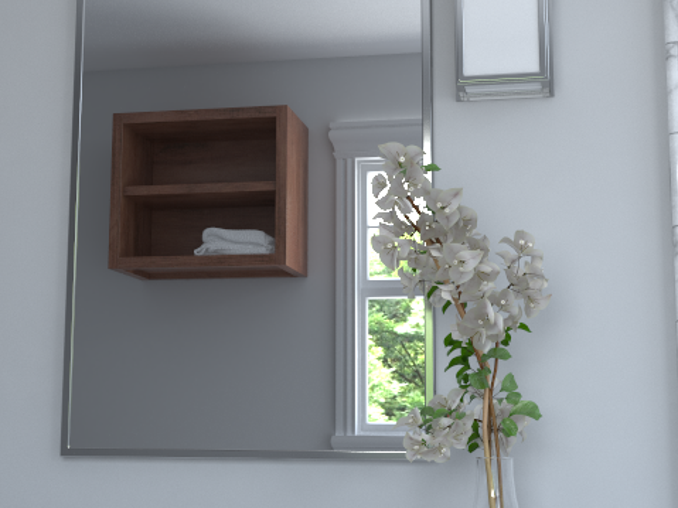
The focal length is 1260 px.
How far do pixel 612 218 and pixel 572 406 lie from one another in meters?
0.34

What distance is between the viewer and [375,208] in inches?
89.5

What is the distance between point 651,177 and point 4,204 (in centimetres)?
122

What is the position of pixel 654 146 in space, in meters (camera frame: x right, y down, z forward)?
(0.56, -0.19, 2.22)

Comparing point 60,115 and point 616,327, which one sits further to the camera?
point 60,115

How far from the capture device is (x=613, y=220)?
7.28 feet

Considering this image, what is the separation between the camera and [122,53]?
7.89 feet

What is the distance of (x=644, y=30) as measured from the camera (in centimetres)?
225

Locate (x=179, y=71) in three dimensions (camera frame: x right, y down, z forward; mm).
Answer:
(-305, -348, 2379)

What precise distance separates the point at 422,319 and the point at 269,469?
388 millimetres

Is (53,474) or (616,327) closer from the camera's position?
(616,327)

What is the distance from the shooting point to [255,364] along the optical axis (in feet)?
7.46

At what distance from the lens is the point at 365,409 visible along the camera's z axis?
2.22 meters

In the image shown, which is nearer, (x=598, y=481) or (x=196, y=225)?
(x=598, y=481)

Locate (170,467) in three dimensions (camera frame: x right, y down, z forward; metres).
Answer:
(-0.31, 0.39, 2.30)

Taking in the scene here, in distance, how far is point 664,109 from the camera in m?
2.23

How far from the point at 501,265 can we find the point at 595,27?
463 millimetres

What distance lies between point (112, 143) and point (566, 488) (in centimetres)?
105

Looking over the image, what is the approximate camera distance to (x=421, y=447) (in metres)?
1.93

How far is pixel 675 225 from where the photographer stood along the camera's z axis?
2162 millimetres

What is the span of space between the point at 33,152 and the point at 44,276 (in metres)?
0.25
